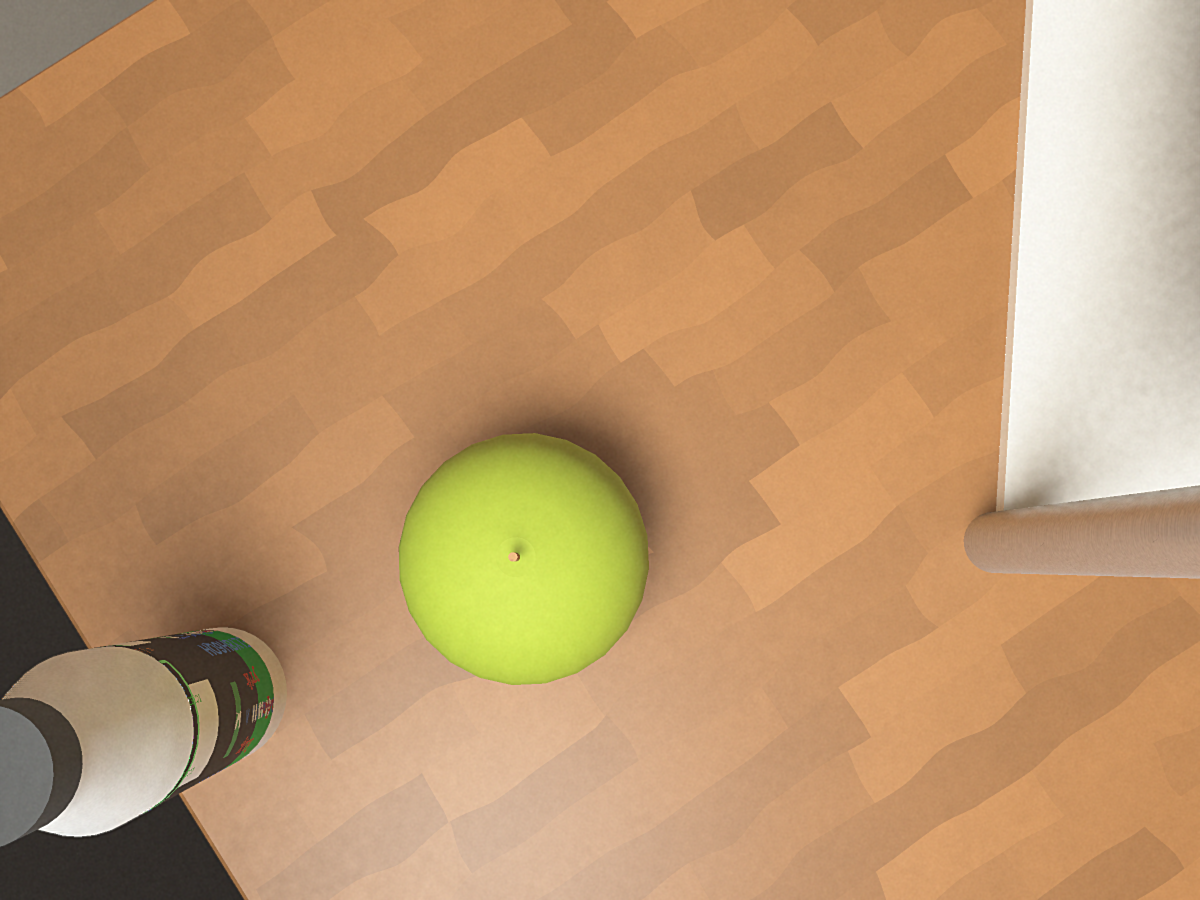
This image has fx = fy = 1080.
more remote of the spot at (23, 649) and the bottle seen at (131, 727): spot at (23, 649)
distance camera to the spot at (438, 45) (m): 0.40
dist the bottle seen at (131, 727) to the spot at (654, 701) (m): 0.17
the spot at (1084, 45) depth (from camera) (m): 0.39
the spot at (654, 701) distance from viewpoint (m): 0.37
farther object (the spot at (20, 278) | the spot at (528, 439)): spot at (20, 278)
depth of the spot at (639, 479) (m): 0.38
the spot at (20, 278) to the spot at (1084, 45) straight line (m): 0.39
